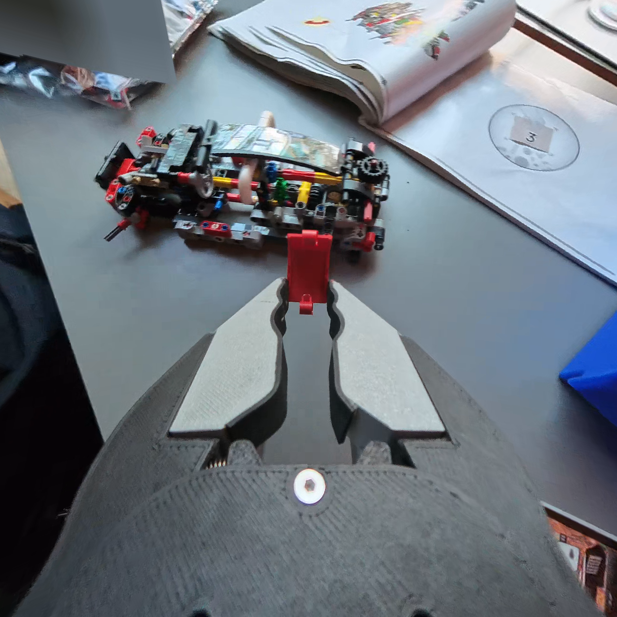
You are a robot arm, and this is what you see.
Question: depth from camera for the spot at (478, 443)
Answer: ~2.4 inches

Question: Please identify which of the spot at (279, 150) and the spot at (570, 315) is nearest the camera.
Answer: The spot at (279, 150)

Question: Camera distance of the spot at (516, 129)?
Answer: ~10.0 inches

Question: is the spot at (31, 449) nearer to camera compared to the spot at (486, 464)
Answer: No

Question: distance the spot at (31, 449) and the spot at (516, 129)
Answer: ~21.1 inches

Question: How much distance lies between the spot at (560, 543) and the spot at (486, 464), point to point?
Answer: ~6.6 inches

Question: How far back from the lens is the spot at (560, 543)?
Answer: ~5.7 inches

